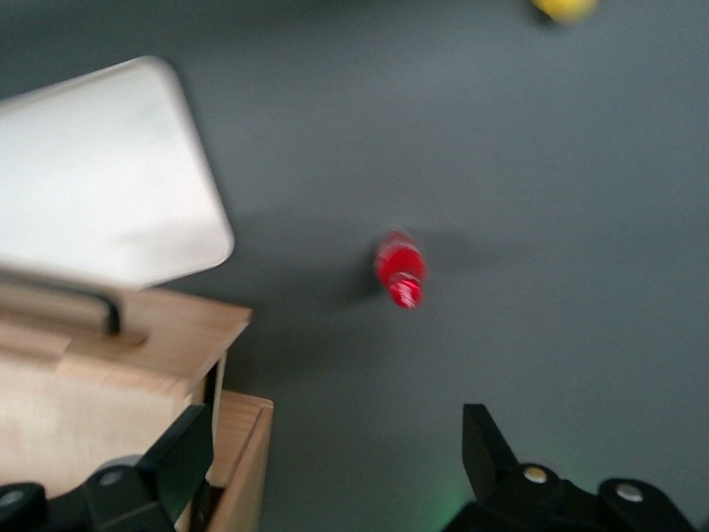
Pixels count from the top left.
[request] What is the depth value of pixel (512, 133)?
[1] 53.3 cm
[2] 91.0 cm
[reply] [1]
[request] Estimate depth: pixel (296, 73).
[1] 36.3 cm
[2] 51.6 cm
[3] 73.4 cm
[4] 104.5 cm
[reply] [2]
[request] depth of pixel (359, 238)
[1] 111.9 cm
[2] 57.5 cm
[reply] [2]
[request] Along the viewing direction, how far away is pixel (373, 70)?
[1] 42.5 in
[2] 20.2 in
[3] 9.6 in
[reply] [2]
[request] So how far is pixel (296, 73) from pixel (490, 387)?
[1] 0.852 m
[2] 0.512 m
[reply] [2]
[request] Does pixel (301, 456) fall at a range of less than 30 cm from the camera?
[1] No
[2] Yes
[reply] [1]
